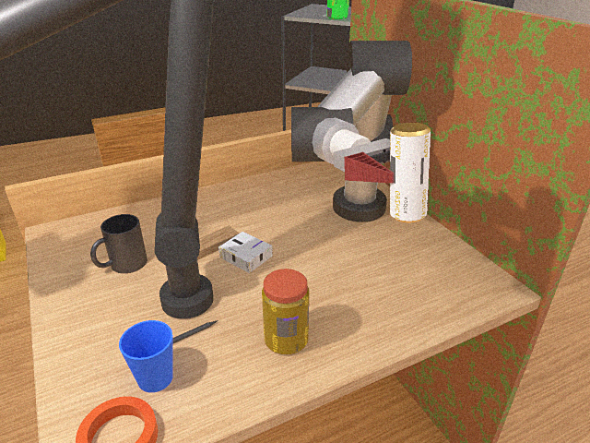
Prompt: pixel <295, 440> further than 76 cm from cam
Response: yes

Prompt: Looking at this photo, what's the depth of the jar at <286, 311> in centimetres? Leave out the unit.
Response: 74.5

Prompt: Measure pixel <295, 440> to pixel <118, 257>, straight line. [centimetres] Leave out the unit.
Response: 74.2

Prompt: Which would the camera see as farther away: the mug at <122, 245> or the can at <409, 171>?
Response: mug

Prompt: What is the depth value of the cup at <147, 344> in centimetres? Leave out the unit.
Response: 76.3

